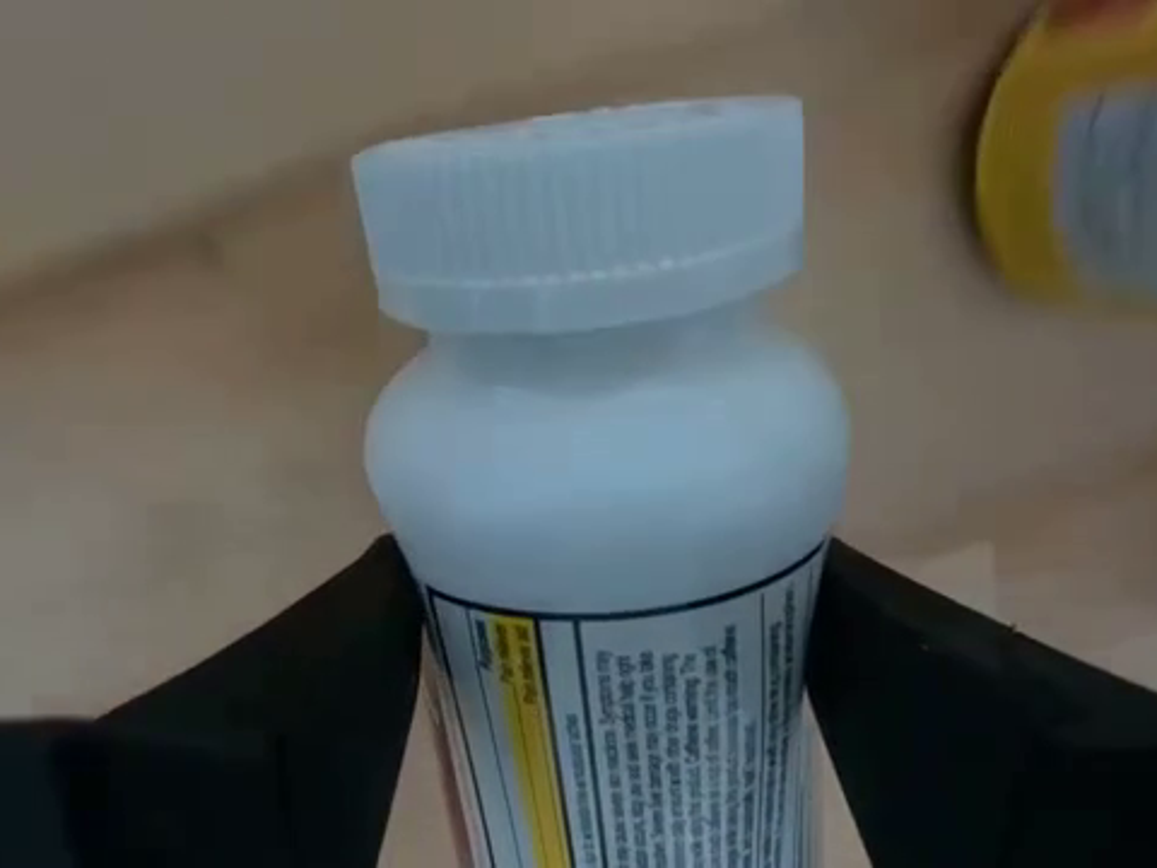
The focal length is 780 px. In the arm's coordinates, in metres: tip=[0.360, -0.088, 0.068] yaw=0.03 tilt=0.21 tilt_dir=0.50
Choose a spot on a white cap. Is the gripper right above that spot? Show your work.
White cap: at (598, 218)
Where the gripper would land: (610, 577)
Error right in the image ≈ -0.010 m
Error up in the image ≈ 0.047 m
Image right, in the arm's axes = (cos(yaw), sin(yaw)) = (cos(0.03), sin(0.03)) = (1.000, 0.030)
Image up, in the arm's axes = (-sin(yaw), cos(yaw)) = (-0.030, 1.000)
Move = error right * image right + error up * image up = -0.010 * (1.000, 0.030) + 0.047 * (-0.030, 1.000) = (-0.011, 0.047) m
New position = tip + move = (0.360, -0.088) + (-0.011, 0.047) = (0.349, -0.041) m
Length of the move = sqrt((-0.011)^2 + 0.047^2) = 0.048 m
Lined up (within 0.02 m)? 0.048 >= 0.02, so no
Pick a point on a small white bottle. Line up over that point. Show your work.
Small white bottle: at (611, 425)
Where the gripper would land: (610, 577)
Error right in the image ≈ -0.008 m
Error up in the image ≈ 0.028 m
Image right, in the arm's axes = (cos(yaw), sin(yaw)) = (cos(0.03), sin(0.03)) = (1.000, 0.030)
Image up, in the arm's axes = (-sin(yaw), cos(yaw)) = (-0.030, 1.000)
Move = error right * image right + error up * image up = -0.008 * (1.000, 0.030) + 0.028 * (-0.030, 1.000) = (-0.009, 0.028) m
New position = tip + move = (0.360, -0.088) + (-0.009, 0.028) = (0.351, -0.060) m
Length of the move = sqrt((-0.009)^2 + 0.028^2) = 0.029 m
Lined up before moving (within 0.02 m)? 0.029 >= 0.02, so no
